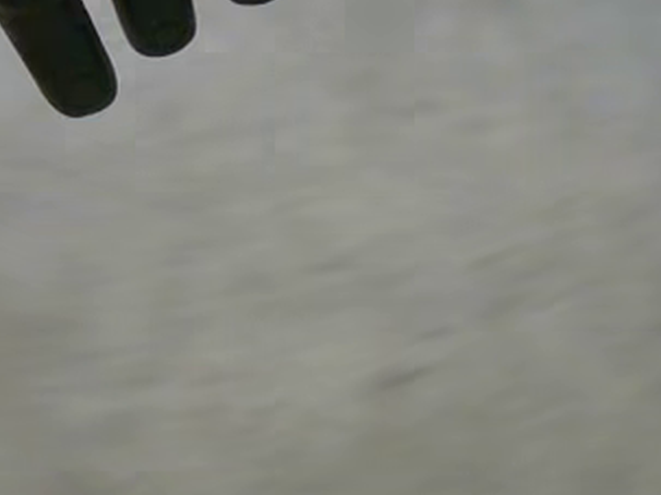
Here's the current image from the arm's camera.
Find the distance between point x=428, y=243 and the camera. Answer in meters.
From the lens, point x=428, y=243 is about 0.847 m away.
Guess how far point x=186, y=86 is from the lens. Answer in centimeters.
The range from the camera to point x=186, y=86 is 83.1 cm.
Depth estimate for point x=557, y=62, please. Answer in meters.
From the lens, point x=557, y=62 is about 1.070 m away.
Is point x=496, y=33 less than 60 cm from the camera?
no
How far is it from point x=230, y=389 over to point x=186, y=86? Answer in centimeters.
Measured in 3D, the distance from point x=230, y=389 to point x=186, y=86 is 30.2 cm.
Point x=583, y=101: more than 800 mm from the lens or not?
yes
